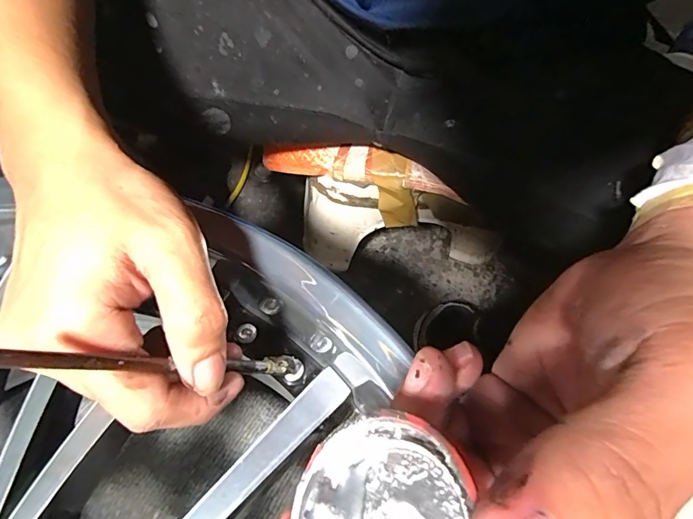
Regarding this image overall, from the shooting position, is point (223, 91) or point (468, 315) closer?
point (223, 91)

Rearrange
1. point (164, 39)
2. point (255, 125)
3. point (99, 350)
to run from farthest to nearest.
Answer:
point (255, 125), point (164, 39), point (99, 350)

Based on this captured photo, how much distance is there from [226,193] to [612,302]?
30.30 inches

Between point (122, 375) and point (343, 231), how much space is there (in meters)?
0.475

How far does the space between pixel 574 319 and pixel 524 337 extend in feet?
0.064

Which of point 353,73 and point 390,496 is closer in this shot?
point 390,496

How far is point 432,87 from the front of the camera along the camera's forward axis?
0.373 m

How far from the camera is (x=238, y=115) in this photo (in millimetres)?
388

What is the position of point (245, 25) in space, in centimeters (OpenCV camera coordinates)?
(-8.6, -20.0, 35.1)

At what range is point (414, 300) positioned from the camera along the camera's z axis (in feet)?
2.271

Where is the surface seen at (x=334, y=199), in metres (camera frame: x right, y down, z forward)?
(-0.017, -0.082, 0.567)

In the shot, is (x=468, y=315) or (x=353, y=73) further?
(x=468, y=315)

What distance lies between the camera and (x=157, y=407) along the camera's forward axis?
16.3cm

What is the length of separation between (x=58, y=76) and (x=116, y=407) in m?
0.148

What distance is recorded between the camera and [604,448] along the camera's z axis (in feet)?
0.252

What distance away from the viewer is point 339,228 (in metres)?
0.614

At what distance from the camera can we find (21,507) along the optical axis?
0.195 meters

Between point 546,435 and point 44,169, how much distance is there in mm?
207

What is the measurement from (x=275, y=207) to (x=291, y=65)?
1.355ft

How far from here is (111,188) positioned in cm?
17.5

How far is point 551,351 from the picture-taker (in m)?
0.146

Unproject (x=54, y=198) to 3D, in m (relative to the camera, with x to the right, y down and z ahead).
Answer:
(-0.121, -0.026, 0.176)

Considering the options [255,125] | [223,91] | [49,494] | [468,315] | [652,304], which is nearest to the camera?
[652,304]
